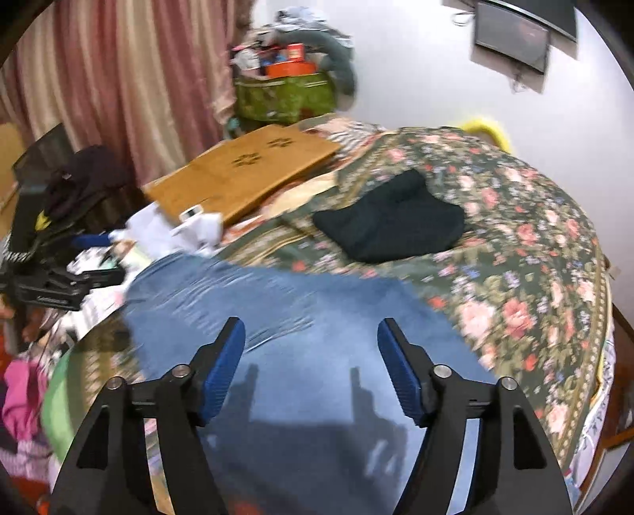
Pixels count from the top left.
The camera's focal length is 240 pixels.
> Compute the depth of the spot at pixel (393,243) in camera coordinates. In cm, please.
39.2 centimetres
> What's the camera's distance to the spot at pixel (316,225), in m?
0.425 metres
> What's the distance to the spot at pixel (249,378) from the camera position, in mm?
162 millimetres
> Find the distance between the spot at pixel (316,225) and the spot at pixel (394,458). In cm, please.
36.7 centimetres
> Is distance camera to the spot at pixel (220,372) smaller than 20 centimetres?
Yes
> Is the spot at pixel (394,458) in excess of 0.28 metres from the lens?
No
